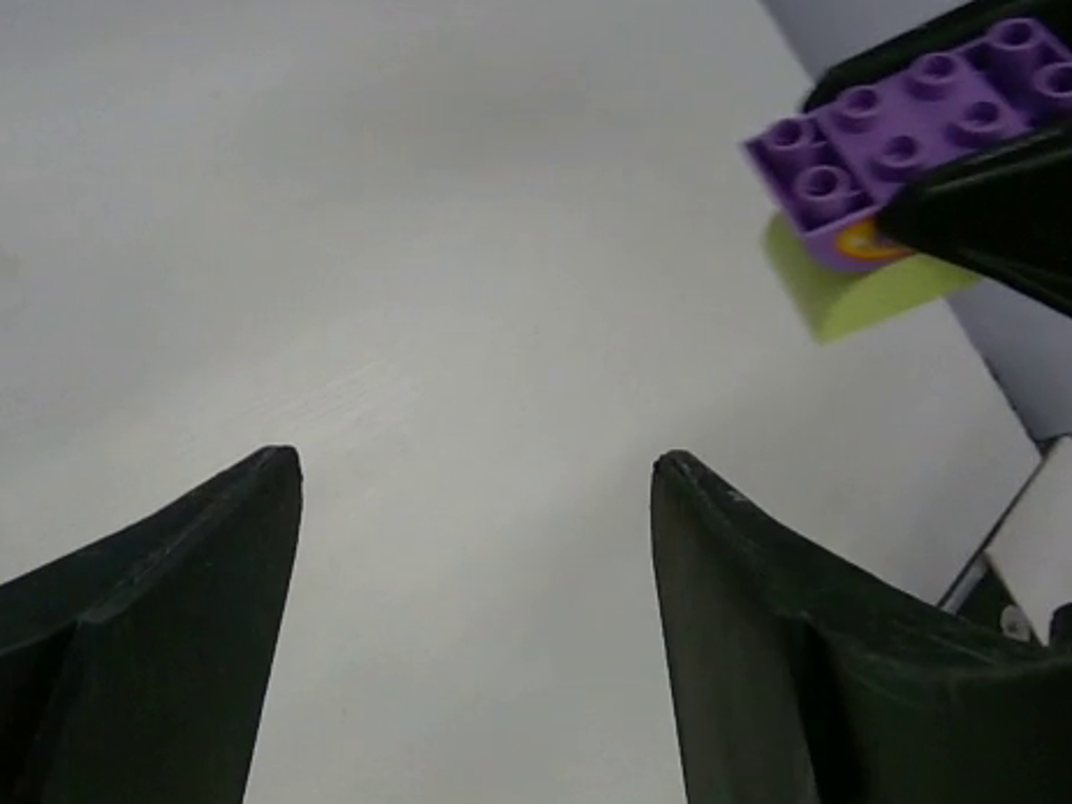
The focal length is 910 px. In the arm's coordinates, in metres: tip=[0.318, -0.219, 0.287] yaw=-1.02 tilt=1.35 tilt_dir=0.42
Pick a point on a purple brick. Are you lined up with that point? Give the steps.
Purple brick: at (832, 163)
Going straight down, the gripper lands at: (148, 648)
Gap right in the picture: about 0.064 m
Gap up in the picture: about 0.065 m
Picture right, in the arm's axes = (cos(yaw), sin(yaw)) = (cos(-1.02), sin(-1.02)) = (0.523, -0.852)
Picture up, in the arm's axes = (-sin(yaw), cos(yaw)) = (0.852, 0.523)
Move = gap right * picture right + gap up * picture up = 0.064 * (0.523, -0.852) + 0.065 * (0.852, 0.523) = (0.089, -0.021) m
New position = tip + move = (0.318, -0.219) + (0.089, -0.021) = (0.407, -0.240) m
Length of the move = sqrt(0.089^2 + (-0.021)^2) = 0.091 m
Lined up (within 0.02 m)? 0.091 >= 0.02, so no
